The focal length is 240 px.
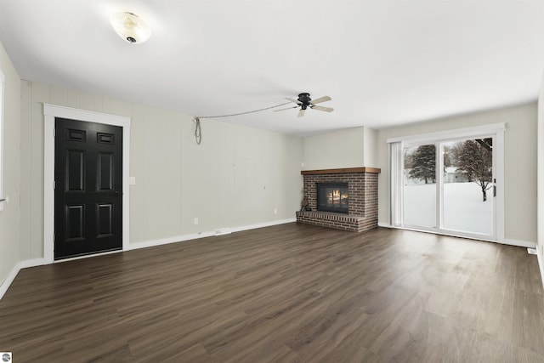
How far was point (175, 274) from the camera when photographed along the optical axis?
2.92m

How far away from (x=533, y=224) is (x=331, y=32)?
15.4ft

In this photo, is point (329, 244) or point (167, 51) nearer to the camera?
point (167, 51)

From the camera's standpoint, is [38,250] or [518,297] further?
[38,250]

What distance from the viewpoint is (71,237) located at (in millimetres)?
3482

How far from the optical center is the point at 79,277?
2811mm

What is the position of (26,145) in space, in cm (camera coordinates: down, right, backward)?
(-47, -322, -317)

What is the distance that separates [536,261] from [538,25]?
3060mm

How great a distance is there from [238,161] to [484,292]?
4.53 meters

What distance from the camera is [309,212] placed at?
6410 millimetres

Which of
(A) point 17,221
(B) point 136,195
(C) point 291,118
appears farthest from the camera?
(C) point 291,118

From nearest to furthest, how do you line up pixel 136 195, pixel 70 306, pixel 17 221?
pixel 70 306 < pixel 17 221 < pixel 136 195

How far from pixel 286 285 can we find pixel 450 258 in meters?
2.55

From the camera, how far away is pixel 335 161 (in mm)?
6160

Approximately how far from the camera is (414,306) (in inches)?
84.5

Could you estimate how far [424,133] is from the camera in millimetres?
5211

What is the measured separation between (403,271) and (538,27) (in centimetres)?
266

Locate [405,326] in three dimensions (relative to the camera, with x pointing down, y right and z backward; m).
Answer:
(1.11, 1.03, -1.86)

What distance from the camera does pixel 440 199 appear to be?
507cm

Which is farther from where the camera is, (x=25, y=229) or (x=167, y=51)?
(x=25, y=229)

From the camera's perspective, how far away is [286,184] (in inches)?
261

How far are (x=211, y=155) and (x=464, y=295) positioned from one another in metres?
4.45

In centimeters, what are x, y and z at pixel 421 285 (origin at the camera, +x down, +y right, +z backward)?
(111, 159, -259)
